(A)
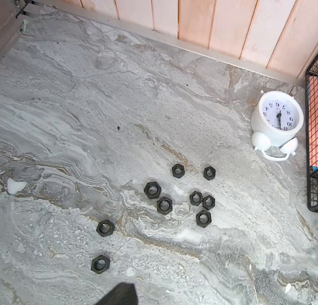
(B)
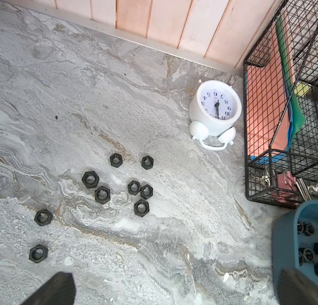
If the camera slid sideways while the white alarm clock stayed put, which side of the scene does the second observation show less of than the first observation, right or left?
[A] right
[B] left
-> [B]
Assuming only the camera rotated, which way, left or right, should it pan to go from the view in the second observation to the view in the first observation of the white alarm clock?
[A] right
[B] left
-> [B]
